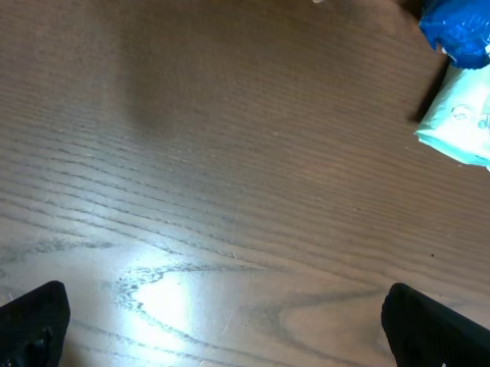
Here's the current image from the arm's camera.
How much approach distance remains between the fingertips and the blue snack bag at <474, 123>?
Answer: Roughly 0.138 meters.
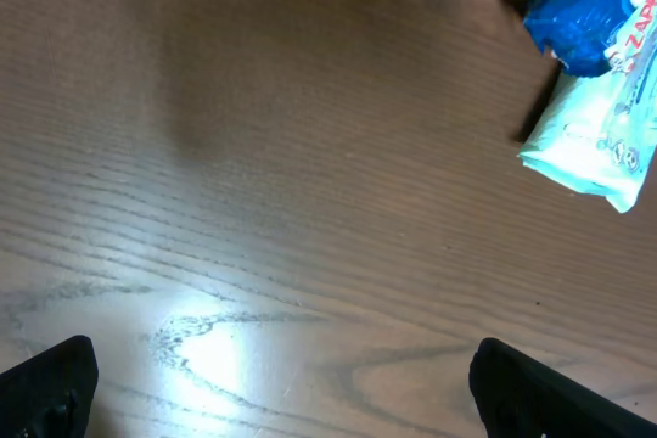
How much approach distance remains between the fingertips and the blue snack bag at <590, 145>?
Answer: Roughly 0.134 meters.
